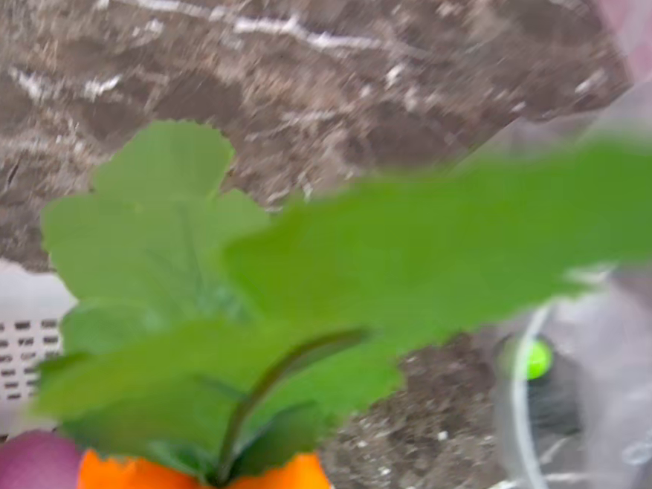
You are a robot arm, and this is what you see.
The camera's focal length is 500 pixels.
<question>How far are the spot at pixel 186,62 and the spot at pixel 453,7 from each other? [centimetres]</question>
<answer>28.6cm</answer>
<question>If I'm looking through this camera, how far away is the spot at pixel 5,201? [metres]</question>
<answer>0.277m</answer>
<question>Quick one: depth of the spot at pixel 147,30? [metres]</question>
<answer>0.373m</answer>
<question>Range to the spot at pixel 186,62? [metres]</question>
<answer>0.379m</answer>
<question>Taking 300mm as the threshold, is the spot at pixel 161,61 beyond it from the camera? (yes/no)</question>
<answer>yes</answer>
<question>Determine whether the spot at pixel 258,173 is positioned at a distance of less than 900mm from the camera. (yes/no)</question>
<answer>yes</answer>
